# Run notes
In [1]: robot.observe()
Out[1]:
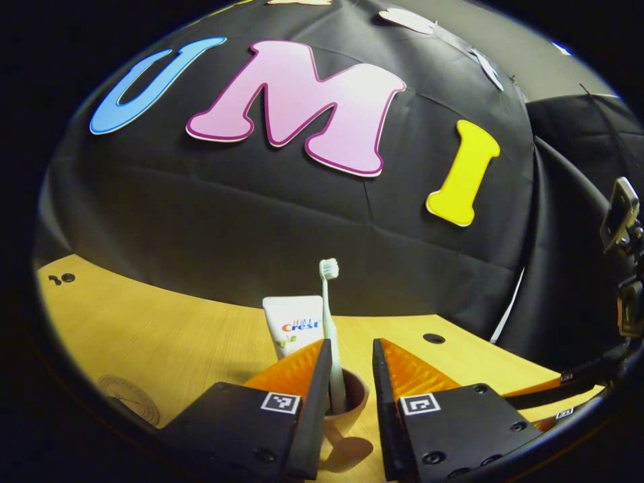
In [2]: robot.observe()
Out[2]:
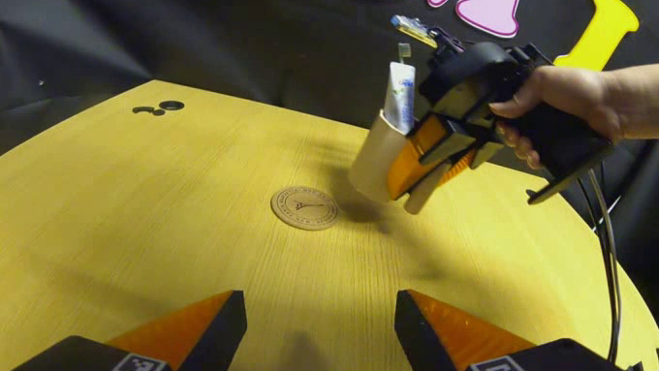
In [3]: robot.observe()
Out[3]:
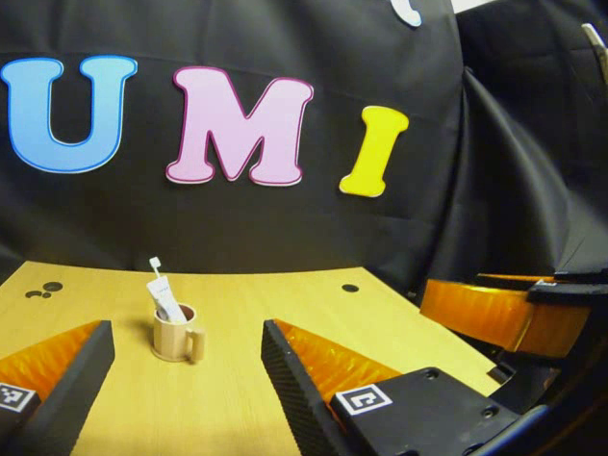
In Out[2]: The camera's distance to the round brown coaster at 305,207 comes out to 38 centimeters.
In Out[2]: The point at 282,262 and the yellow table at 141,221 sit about 16 centimeters from each other.
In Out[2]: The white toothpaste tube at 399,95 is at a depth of 31 centimeters.
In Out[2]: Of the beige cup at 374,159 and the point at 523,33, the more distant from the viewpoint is the point at 523,33.
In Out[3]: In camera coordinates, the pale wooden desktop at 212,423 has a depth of 38 centimeters.
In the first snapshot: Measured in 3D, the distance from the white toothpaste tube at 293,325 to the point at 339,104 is 41 centimeters.
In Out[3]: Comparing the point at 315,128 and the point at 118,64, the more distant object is the point at 315,128.
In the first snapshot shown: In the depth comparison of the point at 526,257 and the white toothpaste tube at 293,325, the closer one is the white toothpaste tube at 293,325.
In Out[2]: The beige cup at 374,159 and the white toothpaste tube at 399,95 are 8 centimeters apart.
